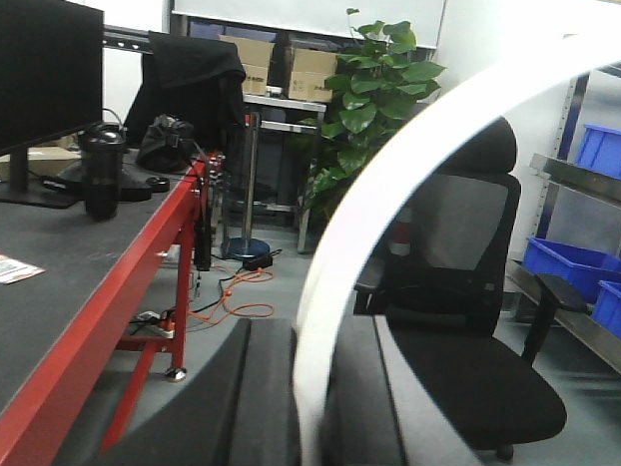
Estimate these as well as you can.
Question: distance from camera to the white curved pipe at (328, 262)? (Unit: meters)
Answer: ~0.08 m

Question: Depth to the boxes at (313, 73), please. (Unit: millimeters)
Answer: ~3390 mm

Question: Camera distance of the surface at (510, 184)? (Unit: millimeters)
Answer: ~1778 mm

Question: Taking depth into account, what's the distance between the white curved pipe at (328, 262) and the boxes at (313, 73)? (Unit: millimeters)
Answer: ~3490 mm

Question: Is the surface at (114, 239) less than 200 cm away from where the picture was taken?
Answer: Yes

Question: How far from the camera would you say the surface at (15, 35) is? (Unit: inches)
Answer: ~37 in

